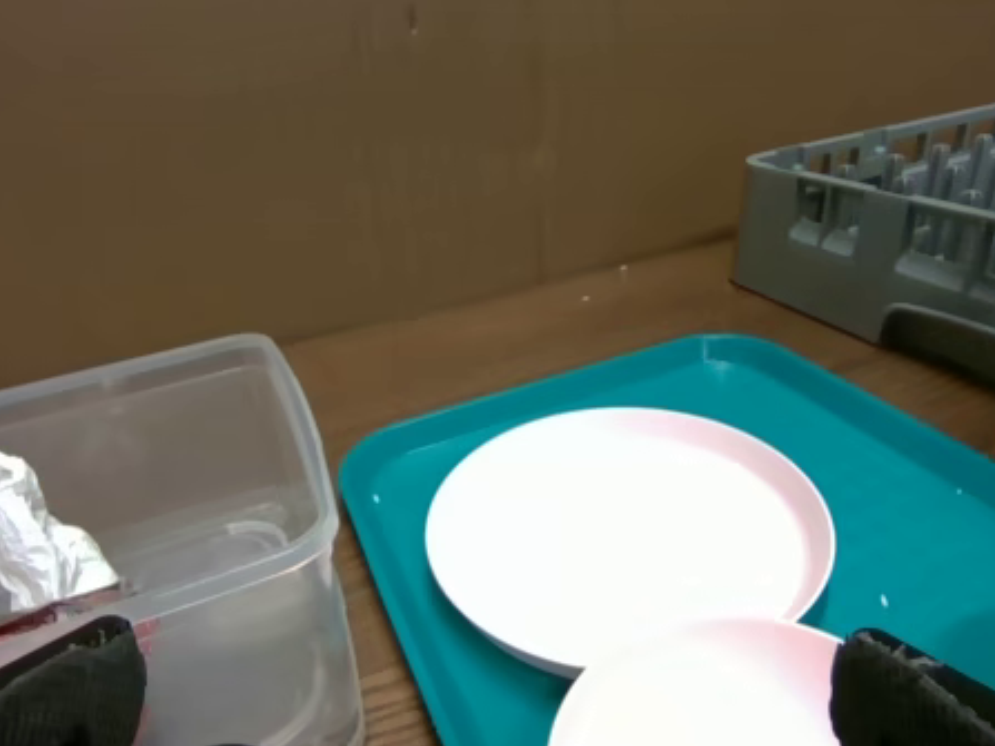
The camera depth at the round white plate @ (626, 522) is 360 millimetres.
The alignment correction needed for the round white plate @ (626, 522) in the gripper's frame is 67 millimetres to the right and 140 millimetres down.
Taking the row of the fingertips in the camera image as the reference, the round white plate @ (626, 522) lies above it.
